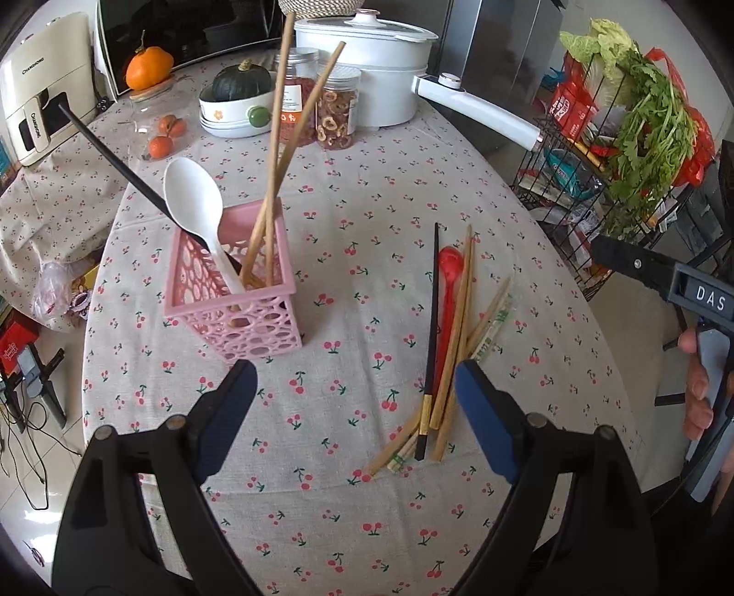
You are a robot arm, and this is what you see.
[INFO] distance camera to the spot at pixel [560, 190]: 0.390 metres.
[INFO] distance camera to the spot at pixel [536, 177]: 0.469 metres.
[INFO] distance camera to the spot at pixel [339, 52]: 0.125 metres.
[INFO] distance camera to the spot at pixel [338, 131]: 0.350 metres.
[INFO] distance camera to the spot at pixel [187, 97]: 0.330 metres.
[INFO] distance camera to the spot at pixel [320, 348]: 0.229 metres.
